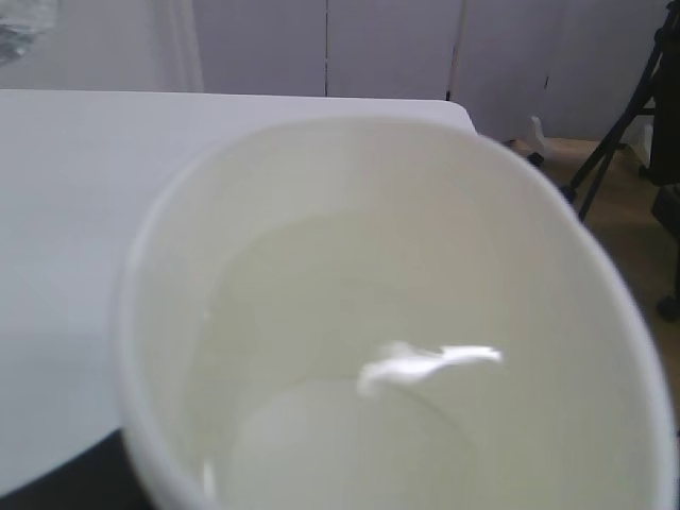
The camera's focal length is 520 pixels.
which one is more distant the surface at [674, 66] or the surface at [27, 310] Probably the surface at [674, 66].
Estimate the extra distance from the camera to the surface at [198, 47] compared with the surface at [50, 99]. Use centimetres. The surface at [198, 47] sits 85.9 cm further back.
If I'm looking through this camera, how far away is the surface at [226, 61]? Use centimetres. Somewhere near 147.4 cm.
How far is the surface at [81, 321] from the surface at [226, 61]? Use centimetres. Estimated: 128.8 cm.
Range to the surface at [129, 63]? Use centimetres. Looks like 111.3 cm.
